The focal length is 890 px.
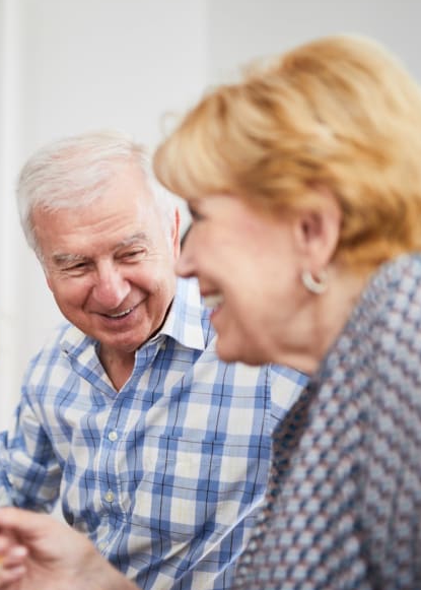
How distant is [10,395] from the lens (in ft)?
10.4

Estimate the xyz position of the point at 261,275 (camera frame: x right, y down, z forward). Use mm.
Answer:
(55, -21, 964)

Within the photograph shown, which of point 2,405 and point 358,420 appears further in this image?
point 2,405

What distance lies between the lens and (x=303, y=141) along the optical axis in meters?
0.91

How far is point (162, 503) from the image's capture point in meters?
1.50

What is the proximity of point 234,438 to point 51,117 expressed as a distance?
206 cm

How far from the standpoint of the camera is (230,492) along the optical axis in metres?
1.47

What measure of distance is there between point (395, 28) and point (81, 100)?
1.15 m

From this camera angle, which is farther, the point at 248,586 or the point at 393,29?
the point at 393,29

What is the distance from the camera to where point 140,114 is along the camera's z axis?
3380 millimetres

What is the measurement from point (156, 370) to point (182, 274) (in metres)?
0.56

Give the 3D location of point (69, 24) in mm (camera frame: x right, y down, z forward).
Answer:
(-515, -985, 3279)

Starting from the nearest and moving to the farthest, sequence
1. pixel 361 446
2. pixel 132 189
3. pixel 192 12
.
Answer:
pixel 361 446
pixel 132 189
pixel 192 12

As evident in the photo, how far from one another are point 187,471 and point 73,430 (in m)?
0.27

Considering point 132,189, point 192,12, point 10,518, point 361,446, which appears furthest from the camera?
point 192,12

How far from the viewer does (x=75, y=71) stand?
3.29m

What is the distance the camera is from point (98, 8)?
333cm

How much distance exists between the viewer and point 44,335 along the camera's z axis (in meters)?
3.22

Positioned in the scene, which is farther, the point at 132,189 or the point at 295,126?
the point at 132,189

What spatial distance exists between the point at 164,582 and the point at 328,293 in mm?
750

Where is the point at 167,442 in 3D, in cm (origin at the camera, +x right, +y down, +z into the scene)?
(-7, 25, 152)

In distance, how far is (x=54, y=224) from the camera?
156cm

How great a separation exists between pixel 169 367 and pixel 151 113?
78.8 inches
